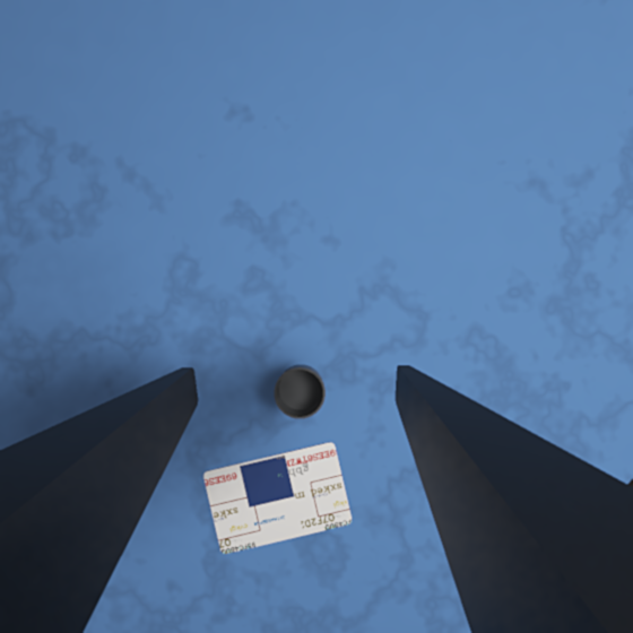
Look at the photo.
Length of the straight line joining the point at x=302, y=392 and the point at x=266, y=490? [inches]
about 2.6 in
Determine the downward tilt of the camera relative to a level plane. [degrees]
about 89°
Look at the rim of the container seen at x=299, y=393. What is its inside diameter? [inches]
about 1.1 in
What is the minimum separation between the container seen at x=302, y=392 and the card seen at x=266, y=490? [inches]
about 1.0 in
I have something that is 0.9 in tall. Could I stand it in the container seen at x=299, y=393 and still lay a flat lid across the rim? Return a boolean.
false
